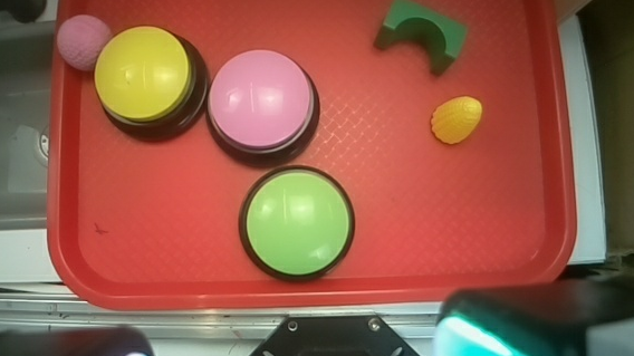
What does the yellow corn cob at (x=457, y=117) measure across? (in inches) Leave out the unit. 1.6
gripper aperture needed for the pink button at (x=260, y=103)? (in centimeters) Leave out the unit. 7.9
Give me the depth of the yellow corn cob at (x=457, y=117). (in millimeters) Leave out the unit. 289
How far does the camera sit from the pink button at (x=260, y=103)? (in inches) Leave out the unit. 11.0
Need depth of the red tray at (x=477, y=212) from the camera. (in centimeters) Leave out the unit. 30.7
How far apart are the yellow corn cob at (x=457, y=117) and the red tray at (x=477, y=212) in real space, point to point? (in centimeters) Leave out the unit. 8.1
